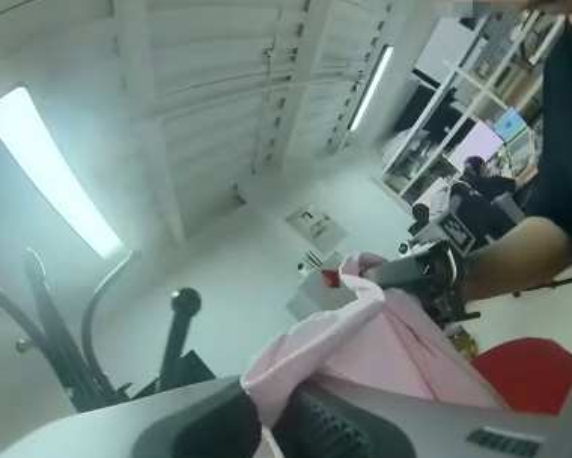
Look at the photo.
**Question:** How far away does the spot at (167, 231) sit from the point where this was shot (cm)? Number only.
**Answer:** 222

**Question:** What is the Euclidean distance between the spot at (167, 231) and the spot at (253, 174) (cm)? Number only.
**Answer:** 126

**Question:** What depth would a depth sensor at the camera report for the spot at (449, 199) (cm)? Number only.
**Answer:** 160

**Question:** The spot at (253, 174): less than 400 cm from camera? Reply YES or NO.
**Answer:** YES

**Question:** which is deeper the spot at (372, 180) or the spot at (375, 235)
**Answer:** spot at (372, 180)

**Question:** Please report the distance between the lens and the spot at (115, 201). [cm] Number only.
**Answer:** 149

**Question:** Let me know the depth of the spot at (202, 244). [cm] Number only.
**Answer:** 230

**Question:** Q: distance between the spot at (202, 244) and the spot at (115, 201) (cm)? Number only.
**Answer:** 100

